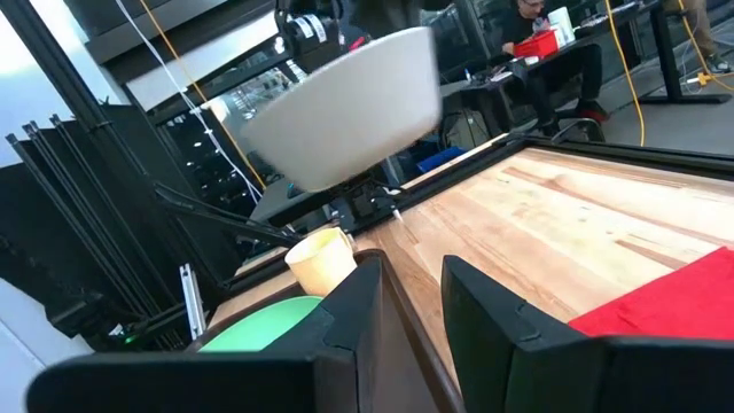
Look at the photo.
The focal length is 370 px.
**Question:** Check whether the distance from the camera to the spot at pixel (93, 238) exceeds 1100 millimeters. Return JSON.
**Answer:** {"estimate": true}

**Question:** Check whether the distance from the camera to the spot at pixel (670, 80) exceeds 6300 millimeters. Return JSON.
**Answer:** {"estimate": false}

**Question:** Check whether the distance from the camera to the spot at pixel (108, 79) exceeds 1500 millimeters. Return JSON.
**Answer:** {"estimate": true}

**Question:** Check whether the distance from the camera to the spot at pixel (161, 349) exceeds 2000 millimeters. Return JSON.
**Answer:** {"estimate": false}

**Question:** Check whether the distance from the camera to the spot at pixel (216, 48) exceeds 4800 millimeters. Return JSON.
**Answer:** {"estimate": false}

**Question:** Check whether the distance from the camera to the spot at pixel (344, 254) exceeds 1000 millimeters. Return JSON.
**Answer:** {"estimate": false}

